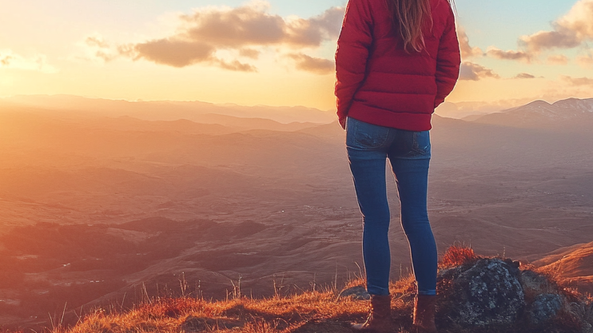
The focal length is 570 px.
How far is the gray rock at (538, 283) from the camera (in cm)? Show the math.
Opposite edges: (520, 277), (557, 290)
Physical size ≈ 40.1 cm
Size in pixels = √((557 − 520)² + (290 − 277)²) = 39 px
Depth = focal length × physical size / size in pixels = 570 × 40.1 / 39 = 586.1 cm
